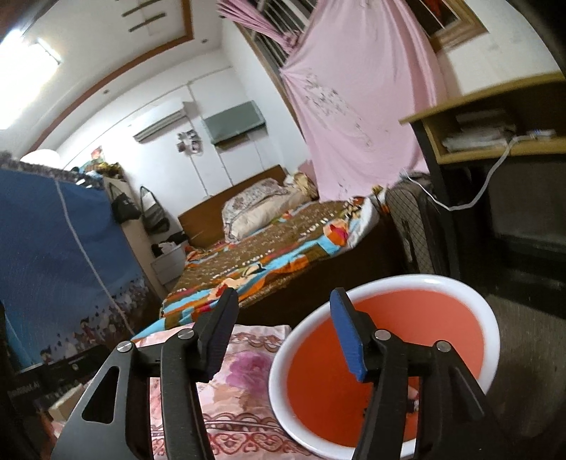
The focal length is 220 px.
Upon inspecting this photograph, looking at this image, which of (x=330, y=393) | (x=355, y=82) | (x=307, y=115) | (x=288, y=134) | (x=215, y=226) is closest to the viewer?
(x=330, y=393)

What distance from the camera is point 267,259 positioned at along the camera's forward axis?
1043 mm

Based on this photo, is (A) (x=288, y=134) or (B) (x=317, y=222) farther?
(A) (x=288, y=134)

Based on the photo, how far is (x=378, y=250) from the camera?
0.752 metres

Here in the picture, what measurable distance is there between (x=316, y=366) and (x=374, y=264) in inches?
22.54

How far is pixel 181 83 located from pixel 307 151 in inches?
84.31

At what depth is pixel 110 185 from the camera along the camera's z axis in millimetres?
1689

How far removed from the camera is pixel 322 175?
1735 millimetres

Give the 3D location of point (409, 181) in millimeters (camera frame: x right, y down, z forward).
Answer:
(464, -197, 667)

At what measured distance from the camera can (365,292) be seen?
32.0 centimetres

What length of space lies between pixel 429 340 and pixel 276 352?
0.237 metres

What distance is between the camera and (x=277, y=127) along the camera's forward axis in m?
2.262

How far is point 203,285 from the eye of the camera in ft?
3.408

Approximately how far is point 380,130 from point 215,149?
210.8 cm

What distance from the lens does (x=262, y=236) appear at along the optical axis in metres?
1.684

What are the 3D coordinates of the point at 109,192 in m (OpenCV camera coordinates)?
(-1.696, -0.436, 1.635)

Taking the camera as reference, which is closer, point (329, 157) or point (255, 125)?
point (329, 157)

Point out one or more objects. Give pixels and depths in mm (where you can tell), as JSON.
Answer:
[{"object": "blue fabric wardrobe", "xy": [60, 269]}, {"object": "wooden shelf desk", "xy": [495, 120]}, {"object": "colourful patterned blanket", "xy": [269, 255]}, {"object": "pink flowered cloth", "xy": [241, 382], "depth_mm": 199}]
